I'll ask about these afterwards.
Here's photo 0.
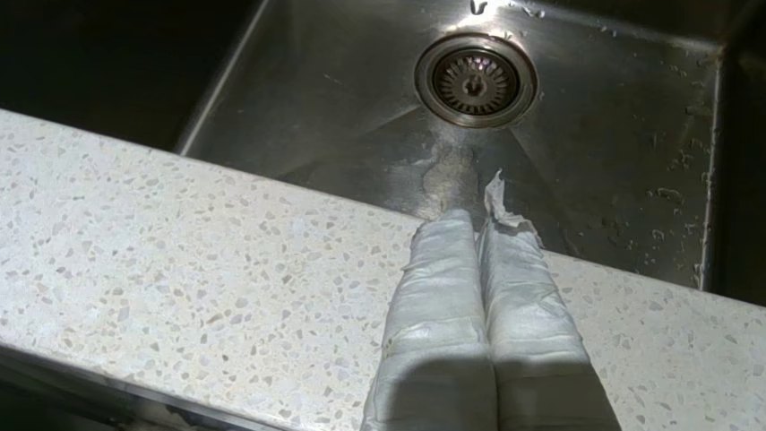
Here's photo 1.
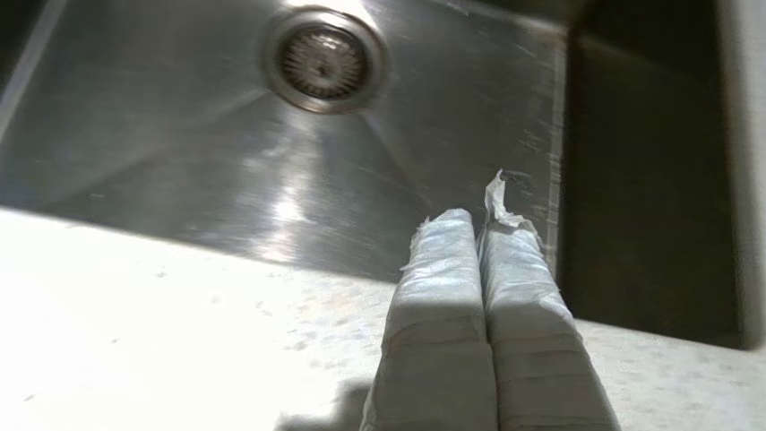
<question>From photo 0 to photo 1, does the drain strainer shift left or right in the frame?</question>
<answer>left</answer>
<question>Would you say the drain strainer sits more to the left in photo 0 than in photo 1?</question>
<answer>no</answer>
